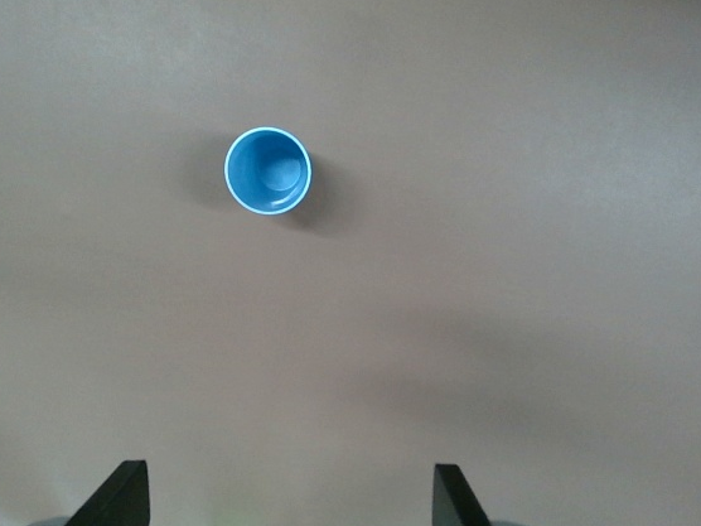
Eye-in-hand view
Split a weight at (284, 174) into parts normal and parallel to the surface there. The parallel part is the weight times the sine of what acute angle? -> 2°.
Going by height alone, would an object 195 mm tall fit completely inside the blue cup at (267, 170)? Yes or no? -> No.
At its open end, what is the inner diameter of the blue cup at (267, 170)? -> 72 mm.
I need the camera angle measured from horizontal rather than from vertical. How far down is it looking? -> 78°.
